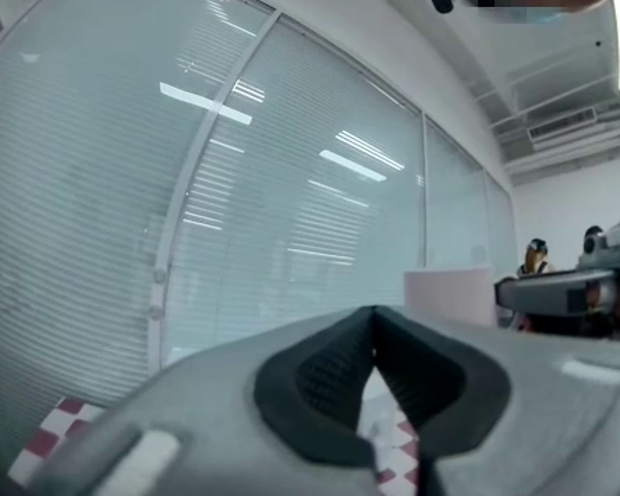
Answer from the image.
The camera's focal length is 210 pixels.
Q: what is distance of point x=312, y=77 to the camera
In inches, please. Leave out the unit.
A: 33.8
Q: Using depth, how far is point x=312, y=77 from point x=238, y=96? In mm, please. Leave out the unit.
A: 425
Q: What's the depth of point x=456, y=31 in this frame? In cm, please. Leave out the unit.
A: 103.1
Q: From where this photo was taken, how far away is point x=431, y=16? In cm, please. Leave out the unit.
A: 109.4
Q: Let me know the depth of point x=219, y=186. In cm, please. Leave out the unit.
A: 69.7
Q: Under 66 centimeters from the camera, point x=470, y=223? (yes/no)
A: no
